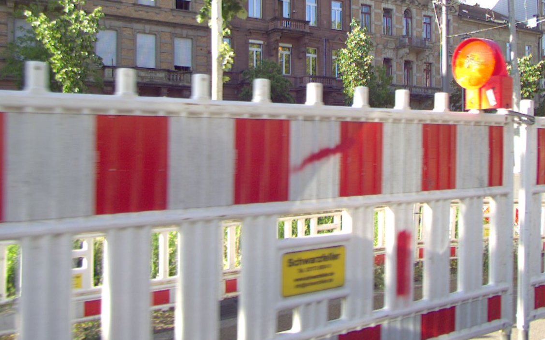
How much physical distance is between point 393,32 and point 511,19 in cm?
3415

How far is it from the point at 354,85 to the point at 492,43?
110 feet

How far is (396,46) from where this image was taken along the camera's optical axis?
3853cm

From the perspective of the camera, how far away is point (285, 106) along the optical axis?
2835 centimetres

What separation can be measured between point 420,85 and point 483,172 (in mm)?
39231

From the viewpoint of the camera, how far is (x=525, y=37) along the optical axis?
47.2 meters

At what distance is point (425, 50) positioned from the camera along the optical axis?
38.9 m

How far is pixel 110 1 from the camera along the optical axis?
1.24 m

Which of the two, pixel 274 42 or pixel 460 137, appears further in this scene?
pixel 274 42

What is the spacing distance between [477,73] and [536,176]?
37.2 m

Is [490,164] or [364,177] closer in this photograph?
[364,177]

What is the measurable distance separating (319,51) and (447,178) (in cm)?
3426

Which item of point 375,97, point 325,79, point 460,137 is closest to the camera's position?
point 460,137

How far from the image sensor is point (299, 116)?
34.3m

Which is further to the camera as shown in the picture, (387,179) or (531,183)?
(531,183)

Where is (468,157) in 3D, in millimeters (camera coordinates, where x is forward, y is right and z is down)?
(1934, 794, -53)

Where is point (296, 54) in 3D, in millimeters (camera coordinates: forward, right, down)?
(33831, 1715, -8047)

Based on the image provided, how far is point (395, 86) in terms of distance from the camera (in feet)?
102

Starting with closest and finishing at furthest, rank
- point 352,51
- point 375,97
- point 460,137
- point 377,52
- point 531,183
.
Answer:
point 460,137, point 531,183, point 352,51, point 375,97, point 377,52

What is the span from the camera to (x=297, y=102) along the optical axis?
33837mm

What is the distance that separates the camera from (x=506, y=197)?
5438 mm

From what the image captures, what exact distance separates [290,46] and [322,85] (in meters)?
3.55

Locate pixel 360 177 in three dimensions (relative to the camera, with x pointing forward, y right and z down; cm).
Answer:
(169, 31, 2)
